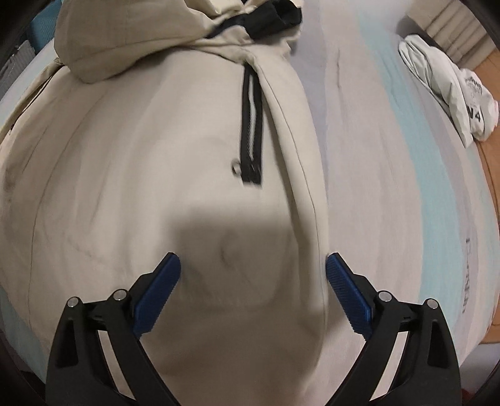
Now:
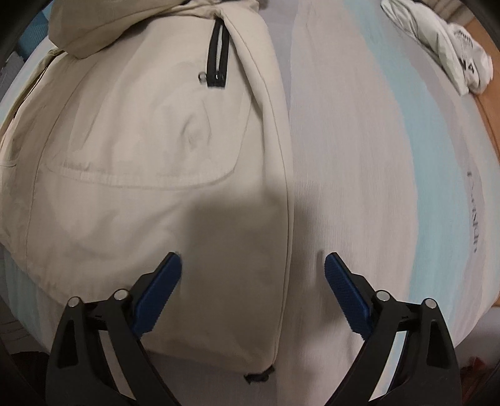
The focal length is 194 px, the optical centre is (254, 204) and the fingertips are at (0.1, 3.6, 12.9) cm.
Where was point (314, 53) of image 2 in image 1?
[348, 126]
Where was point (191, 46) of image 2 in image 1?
[220, 111]
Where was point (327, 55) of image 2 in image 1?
[360, 127]
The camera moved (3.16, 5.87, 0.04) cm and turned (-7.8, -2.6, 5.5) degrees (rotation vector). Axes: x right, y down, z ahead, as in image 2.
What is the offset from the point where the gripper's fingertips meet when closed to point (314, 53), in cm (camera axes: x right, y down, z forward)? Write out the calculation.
Same point in image 1: (348, 126)
Lens distortion: too large to triangulate
Estimated depth ≈ 15.6 cm
Right of the camera ≈ 6.6 cm
Down from the camera ≈ -16.4 cm
From the fingertips = (right, down, depth) - fingertips = (6.6, -16.4, 15.6) - (0.1, 3.6, 12.9) = (6.5, -20.0, 2.7) cm
Between the fingers? no
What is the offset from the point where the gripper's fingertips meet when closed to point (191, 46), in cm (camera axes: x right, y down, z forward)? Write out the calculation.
Same point in image 1: (220, 111)
Lens distortion: too large to triangulate
Estimated depth ≈ 13.5 cm
Right of the camera ≈ -6.2 cm
Down from the camera ≈ -15.5 cm
From the fingertips = (right, down, depth) - fingertips = (-6.2, -15.5, 13.5) - (0.1, 3.6, 12.9) = (-6.3, -19.1, 0.6) cm
Between the fingers? no
